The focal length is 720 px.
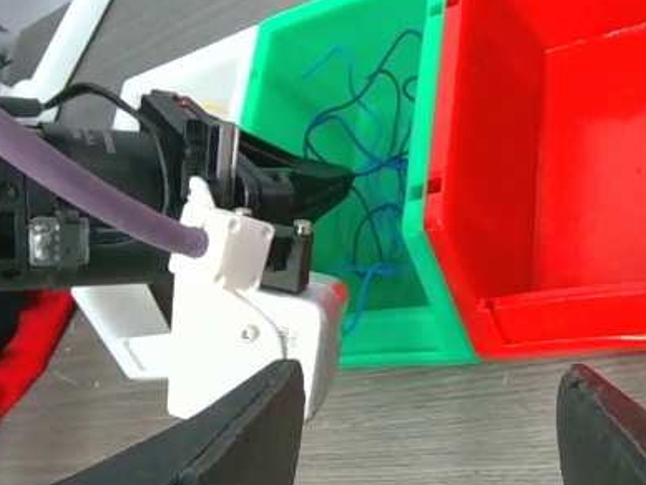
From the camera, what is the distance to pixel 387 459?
34.3 centimetres

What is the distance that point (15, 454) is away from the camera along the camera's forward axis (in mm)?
567

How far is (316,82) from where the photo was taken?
0.39 meters

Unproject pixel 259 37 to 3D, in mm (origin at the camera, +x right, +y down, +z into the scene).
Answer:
(-31, -106, 391)

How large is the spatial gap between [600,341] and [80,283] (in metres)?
0.19

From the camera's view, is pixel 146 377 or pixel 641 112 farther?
pixel 146 377

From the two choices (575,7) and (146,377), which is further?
(146,377)

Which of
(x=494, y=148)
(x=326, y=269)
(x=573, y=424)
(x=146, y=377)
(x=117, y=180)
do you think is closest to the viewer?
(x=573, y=424)

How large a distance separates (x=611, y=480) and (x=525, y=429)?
21.7 cm

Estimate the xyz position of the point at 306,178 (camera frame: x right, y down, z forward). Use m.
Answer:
(-0.006, -0.027, 0.313)

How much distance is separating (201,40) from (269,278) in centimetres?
44.1

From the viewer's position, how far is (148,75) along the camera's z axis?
44.5 centimetres

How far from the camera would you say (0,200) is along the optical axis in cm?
24.2

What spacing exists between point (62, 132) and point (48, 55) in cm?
52.0

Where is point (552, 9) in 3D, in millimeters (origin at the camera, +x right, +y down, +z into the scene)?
(108, -110, 331)

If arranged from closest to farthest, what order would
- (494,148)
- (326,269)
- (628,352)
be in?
(628,352), (494,148), (326,269)

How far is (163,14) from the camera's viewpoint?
66.5 centimetres

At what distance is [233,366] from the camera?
0.21m

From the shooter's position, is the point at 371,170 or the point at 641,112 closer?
the point at 641,112

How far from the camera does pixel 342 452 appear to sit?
1.188 ft

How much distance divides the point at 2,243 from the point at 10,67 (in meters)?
0.70

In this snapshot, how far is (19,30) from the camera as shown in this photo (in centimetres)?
89.0

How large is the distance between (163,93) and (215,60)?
0.13m
